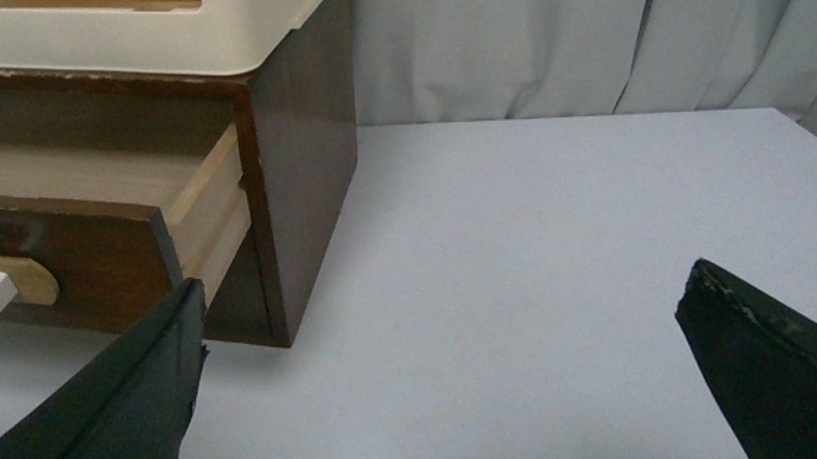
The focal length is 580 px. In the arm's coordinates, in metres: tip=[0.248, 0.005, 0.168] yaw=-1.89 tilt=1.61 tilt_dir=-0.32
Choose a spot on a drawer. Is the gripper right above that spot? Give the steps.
Drawer: at (69, 240)
Spot straight below the gripper: below the picture
Offset right in the picture: about -0.141 m
Offset up in the picture: about 0.122 m
Picture right, in the arm's axes = (cos(yaw), sin(yaw)) = (cos(-1.89), sin(-1.89)) = (-0.314, -0.949)
Picture up, in the arm's axes = (-sin(yaw), cos(yaw)) = (0.949, -0.314)
Move = offset right * picture right + offset up * picture up = -0.141 * (-0.314, -0.949) + 0.122 * (0.949, -0.314) = (0.160, 0.096) m
Target = tip + move = (0.248, 0.005) + (0.160, 0.096) = (0.408, 0.101) m
Length of the move = sqrt(0.160^2 + 0.096^2) = 0.187 m
Lined up (within 0.02 m)? 0.187 >= 0.02, so no
